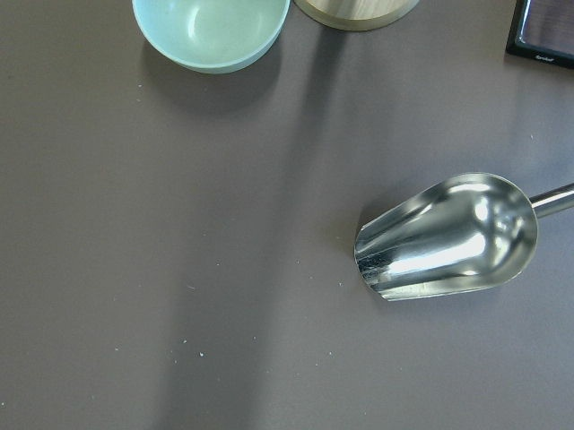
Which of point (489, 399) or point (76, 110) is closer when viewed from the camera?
point (489, 399)

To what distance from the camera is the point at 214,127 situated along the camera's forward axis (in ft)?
1.296

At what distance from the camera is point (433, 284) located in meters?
0.355

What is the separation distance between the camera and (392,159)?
1.268 ft

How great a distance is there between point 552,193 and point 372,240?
5.84 inches

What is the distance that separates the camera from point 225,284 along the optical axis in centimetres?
38.4

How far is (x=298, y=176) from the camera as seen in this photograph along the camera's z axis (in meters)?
0.389

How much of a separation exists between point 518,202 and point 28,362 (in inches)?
18.03

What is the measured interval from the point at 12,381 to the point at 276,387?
9.73 inches

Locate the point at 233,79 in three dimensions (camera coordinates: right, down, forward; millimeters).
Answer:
(-52, -129, 398)

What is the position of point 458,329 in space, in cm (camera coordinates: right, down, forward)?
(15.3, 10.4, 37.3)

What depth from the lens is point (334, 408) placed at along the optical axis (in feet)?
1.221

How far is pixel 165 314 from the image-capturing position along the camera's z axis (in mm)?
384

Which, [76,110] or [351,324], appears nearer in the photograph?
[351,324]

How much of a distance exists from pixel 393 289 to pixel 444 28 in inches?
9.91

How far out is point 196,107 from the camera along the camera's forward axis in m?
0.397

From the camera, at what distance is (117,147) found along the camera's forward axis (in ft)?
1.303

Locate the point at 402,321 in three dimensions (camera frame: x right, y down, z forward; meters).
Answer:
(0.103, 0.097, 0.376)

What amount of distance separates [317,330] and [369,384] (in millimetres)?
67

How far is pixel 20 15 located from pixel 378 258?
0.422 m
